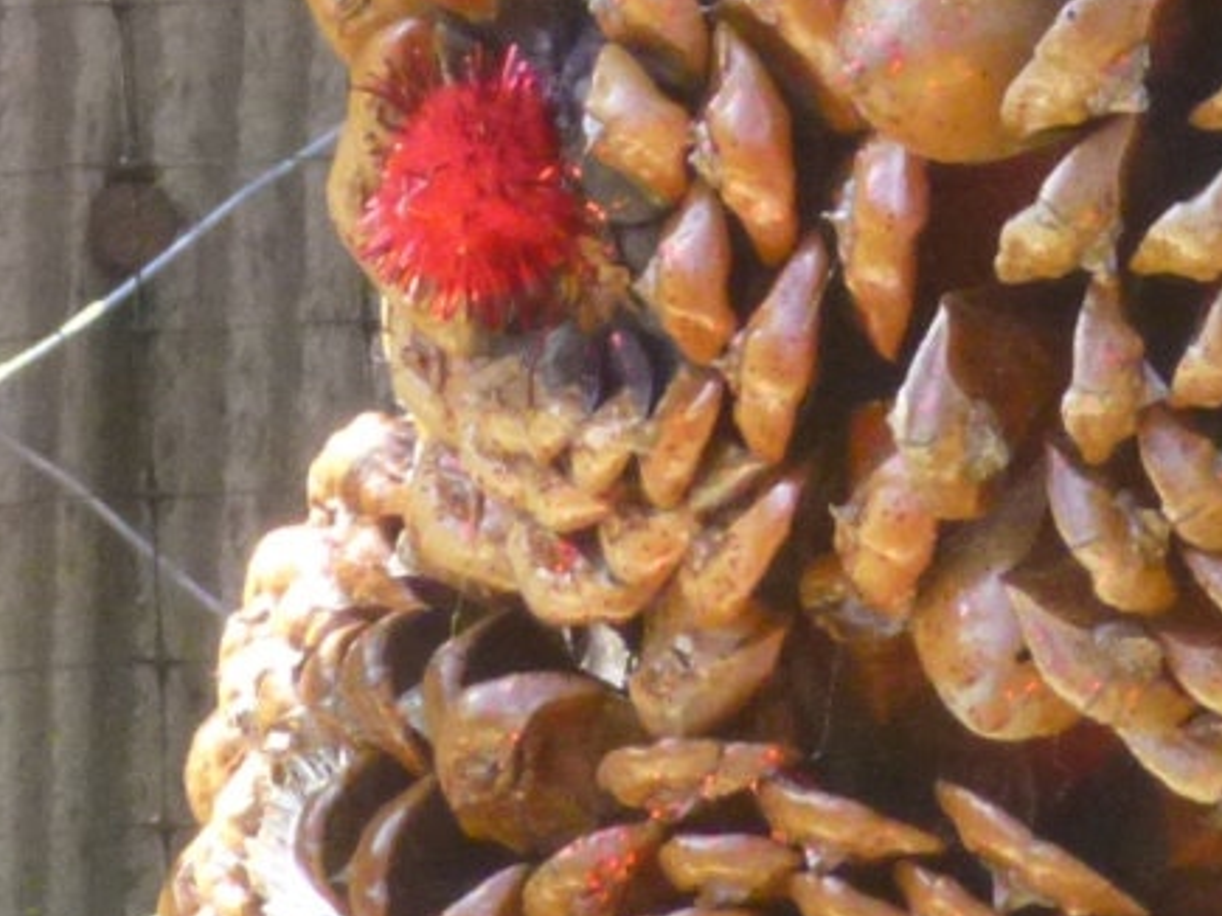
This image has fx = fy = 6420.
the spot at pixel [1130, 251] distance from viewpoint = 0.424 m
distant one of the spot at pixel [245, 788], the spot at pixel [1139, 7] = the spot at pixel [245, 788]
measured depth of the glitter pom pom at [476, 198] = 0.435 m
